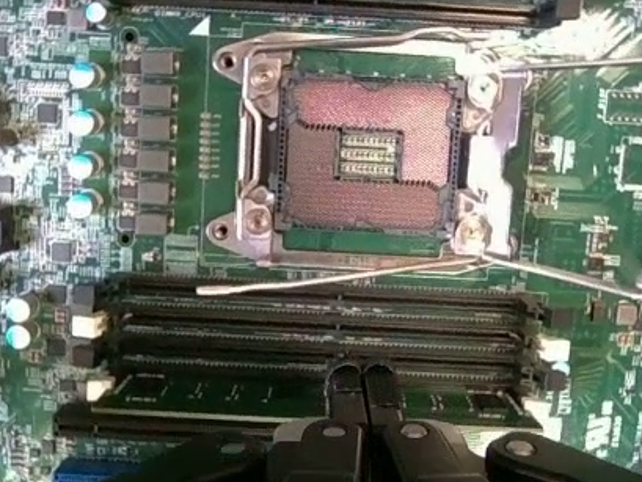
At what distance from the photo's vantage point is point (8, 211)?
201 mm

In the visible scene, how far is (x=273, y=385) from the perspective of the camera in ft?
0.684

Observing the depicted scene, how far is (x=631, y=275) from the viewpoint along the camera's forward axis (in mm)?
210

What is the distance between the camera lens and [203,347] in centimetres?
20.9

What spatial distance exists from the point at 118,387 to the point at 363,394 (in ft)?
0.332

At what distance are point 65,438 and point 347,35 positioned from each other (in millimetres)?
169

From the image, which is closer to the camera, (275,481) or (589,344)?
(275,481)

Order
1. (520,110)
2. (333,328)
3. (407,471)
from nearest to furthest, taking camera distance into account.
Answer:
(407,471), (520,110), (333,328)

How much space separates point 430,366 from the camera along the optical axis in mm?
211

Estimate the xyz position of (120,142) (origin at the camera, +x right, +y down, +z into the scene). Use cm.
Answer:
(-6.6, -3.3, 20.1)

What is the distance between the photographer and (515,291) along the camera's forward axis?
0.210 m

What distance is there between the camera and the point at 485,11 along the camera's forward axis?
0.191 metres

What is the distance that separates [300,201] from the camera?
0.203 metres

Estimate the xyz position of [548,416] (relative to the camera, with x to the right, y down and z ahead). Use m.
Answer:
(0.078, 0.060, 0.217)

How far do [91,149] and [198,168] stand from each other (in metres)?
0.036

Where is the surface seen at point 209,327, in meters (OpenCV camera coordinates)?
(-0.038, 0.029, 0.210)

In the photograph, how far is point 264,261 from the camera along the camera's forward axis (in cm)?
20.4

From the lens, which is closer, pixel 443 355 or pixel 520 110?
pixel 520 110

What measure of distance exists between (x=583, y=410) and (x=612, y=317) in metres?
0.034

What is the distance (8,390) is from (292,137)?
0.132m

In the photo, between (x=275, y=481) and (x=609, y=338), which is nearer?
(x=275, y=481)

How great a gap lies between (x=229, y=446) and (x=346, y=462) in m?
0.020

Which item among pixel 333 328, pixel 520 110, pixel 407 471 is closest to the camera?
pixel 407 471
